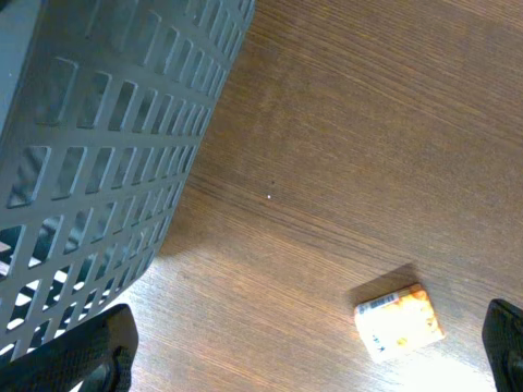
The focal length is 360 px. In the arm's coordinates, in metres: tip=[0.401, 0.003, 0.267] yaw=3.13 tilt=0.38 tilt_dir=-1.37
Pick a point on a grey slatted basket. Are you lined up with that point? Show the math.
Grey slatted basket: pixel (95, 76)
Where the gripper would land: (334, 208)
Error right in the picture ≈ -0.101 m
Error up in the picture ≈ 0.081 m
Picture right, in the arm's axes = (cos(yaw), sin(yaw)) = (cos(3.13), sin(3.13)) = (-1.000, 0.012)
Picture up, in the arm's axes = (-sin(yaw), cos(yaw)) = (-0.012, -1.000)
Move = error right × picture right + error up × picture up = -0.101 × (-1.000, 0.012) + 0.081 × (-0.012, -1.000) = (0.100, -0.082) m
Goal = tip + move = (0.401, 0.003) + (0.100, -0.082) = (0.501, -0.079) m
Length of the move = √(0.100² + (-0.082)²) = 0.129 m
Lined up (within 0.02 m)? 0.129 ≥ 0.02, so no
